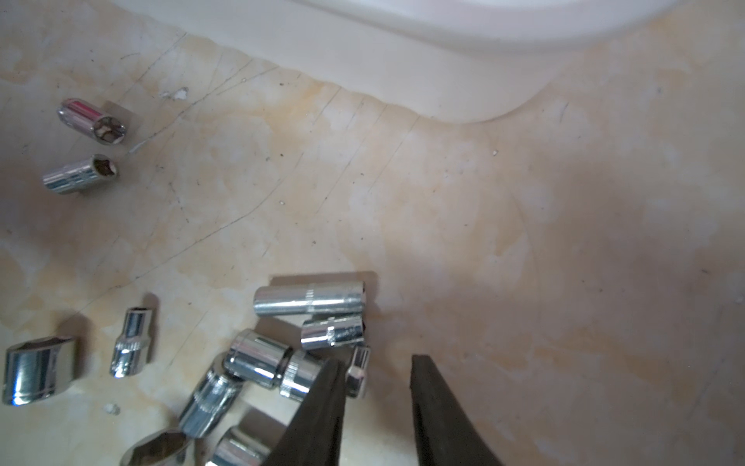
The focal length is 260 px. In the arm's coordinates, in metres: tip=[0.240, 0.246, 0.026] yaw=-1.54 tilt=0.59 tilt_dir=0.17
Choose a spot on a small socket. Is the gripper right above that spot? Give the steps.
Small socket: at (356, 371)
Going straight down, the gripper lands at: (380, 358)
Gap right in the image ~ -0.009 m
Gap up in the image ~ -0.003 m
Image right, in the arm's axes = (cos(yaw), sin(yaw)) = (cos(-1.54), sin(-1.54)) = (0.031, -1.000)
Image up, in the arm's axes = (-sin(yaw), cos(yaw)) = (1.000, 0.031)
Move = gap right * image right + gap up * image up = -0.009 * (0.031, -1.000) + (-0.003) * (1.000, 0.031) = (-0.003, 0.009) m
Goal = tip + move = (0.240, 0.246) + (-0.003, 0.009) = (0.237, 0.255) m
Length of the move = sqrt((-0.003)**2 + 0.009**2) = 0.009 m
Lined up (within 0.02 m)? 0.009 < 0.02, so yes
